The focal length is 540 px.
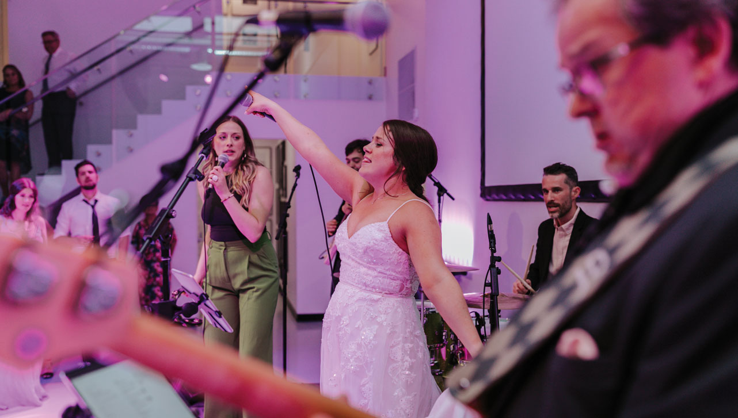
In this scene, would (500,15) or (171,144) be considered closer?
(500,15)

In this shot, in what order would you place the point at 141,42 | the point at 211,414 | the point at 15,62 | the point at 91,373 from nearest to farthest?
the point at 91,373 → the point at 211,414 → the point at 141,42 → the point at 15,62

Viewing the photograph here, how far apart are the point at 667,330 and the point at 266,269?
8.88 ft

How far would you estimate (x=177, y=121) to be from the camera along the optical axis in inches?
253

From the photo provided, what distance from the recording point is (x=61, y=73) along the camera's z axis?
19.3 feet

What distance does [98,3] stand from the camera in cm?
764

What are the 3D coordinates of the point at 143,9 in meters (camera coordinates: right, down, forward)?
(-3.24, -2.88, 7.77)

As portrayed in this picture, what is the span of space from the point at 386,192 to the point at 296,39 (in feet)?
3.76

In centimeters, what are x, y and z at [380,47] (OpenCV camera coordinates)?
(16, -219, 732)

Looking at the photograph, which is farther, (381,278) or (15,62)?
(15,62)

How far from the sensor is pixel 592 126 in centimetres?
57

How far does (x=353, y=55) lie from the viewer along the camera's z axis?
23.4 ft

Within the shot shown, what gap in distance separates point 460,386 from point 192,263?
6281 mm

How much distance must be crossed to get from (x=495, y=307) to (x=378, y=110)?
480cm

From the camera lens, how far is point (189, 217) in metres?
6.41

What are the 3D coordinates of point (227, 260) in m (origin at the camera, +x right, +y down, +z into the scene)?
(-0.77, 0.28, 2.95)

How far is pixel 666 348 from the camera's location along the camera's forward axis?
442mm

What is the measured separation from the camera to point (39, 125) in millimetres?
5789

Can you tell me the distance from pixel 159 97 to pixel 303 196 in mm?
2022

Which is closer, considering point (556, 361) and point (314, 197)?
point (556, 361)

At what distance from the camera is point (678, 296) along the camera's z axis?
444 millimetres

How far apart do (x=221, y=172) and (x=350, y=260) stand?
95 cm

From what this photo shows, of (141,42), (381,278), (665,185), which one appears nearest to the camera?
(665,185)
